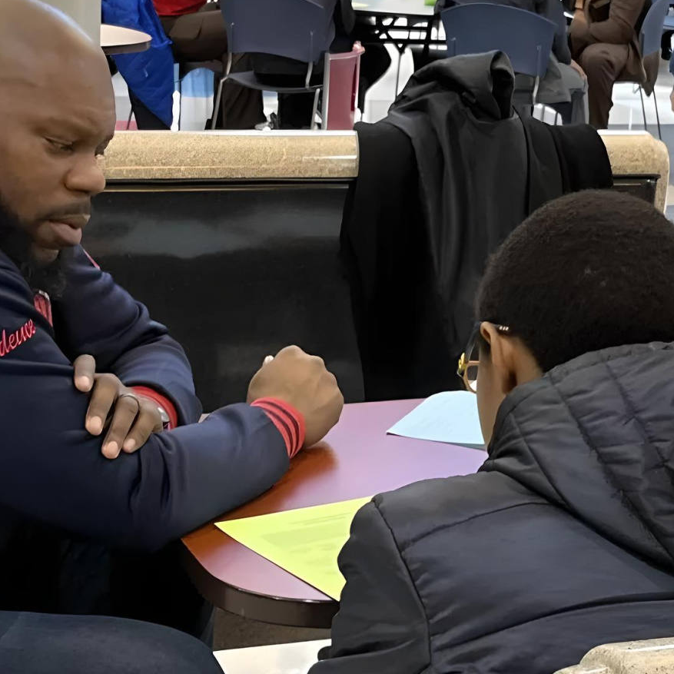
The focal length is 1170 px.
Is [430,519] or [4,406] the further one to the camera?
[4,406]

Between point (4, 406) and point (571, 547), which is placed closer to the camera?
point (571, 547)

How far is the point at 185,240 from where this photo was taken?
8.59 feet

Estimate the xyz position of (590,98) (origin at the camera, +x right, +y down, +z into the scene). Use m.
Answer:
(1.34, -1.26, 6.21)

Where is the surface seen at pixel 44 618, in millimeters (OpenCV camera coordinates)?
(-313, 300, 1254)

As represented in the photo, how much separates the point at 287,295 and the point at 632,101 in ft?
19.7

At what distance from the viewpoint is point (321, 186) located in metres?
2.62

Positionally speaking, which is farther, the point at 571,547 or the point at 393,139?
the point at 393,139

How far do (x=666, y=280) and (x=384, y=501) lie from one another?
335 mm

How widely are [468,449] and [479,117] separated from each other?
1.21 metres

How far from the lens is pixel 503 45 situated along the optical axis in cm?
553

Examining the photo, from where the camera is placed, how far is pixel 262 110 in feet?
20.2

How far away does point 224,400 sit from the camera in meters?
2.79

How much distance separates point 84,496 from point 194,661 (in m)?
0.21

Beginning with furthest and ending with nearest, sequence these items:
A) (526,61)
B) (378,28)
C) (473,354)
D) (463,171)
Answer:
1. (378,28)
2. (526,61)
3. (463,171)
4. (473,354)

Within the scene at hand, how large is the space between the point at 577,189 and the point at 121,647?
5.61 feet

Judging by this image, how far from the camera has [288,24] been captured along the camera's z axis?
550 centimetres

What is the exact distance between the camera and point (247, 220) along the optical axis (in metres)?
2.64

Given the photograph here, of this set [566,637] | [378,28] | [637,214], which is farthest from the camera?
[378,28]

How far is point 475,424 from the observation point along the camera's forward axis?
164 centimetres

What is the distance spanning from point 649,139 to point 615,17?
3664mm

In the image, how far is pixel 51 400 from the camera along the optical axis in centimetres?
120

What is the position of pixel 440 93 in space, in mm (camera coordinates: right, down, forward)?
(230, -540, 2593)
